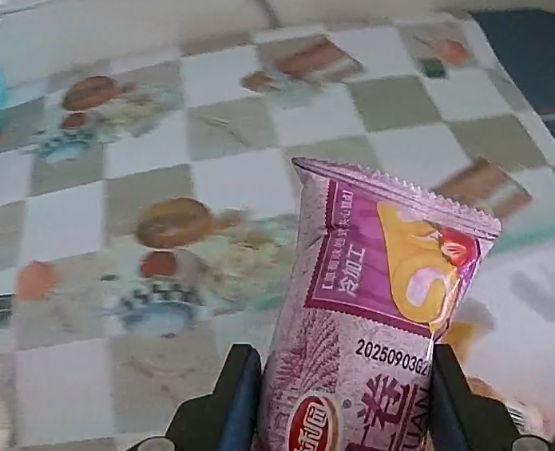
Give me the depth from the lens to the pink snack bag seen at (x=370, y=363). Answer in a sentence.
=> From where the picture was taken, the pink snack bag seen at (x=370, y=363) is about 0.097 m away.
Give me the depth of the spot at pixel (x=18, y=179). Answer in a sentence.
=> From where the picture was taken, the spot at pixel (x=18, y=179) is about 0.357 m away.
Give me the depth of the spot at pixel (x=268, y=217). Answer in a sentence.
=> From where the picture was taken, the spot at pixel (x=268, y=217) is about 0.323 m away.
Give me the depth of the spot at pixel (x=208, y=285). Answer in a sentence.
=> From where the picture was taken, the spot at pixel (x=208, y=285) is about 0.297 m away.
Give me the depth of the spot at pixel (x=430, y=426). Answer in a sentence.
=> From where the picture was taken, the spot at pixel (x=430, y=426) is about 0.099 m away.
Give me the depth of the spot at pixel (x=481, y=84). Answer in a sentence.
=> From where the picture was taken, the spot at pixel (x=481, y=84) is about 0.392 m away.
